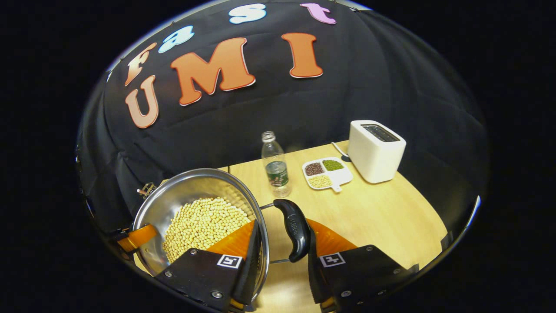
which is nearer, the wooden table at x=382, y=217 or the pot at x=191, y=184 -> the pot
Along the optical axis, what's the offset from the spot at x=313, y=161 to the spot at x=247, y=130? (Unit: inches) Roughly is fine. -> approximately 4 in
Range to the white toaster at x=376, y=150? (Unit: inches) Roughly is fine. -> approximately 12 in
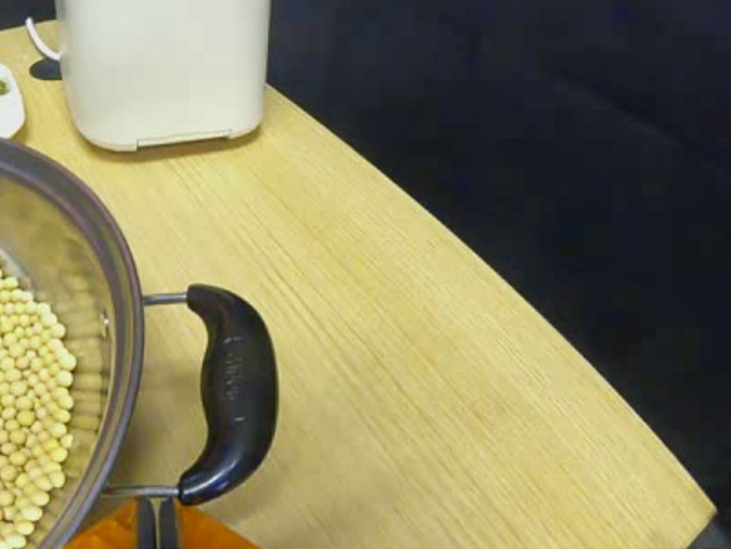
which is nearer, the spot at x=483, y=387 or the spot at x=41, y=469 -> the spot at x=41, y=469
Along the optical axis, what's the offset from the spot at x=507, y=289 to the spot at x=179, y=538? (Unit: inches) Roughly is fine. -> approximately -7 in
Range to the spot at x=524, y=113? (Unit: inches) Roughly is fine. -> approximately 26 in
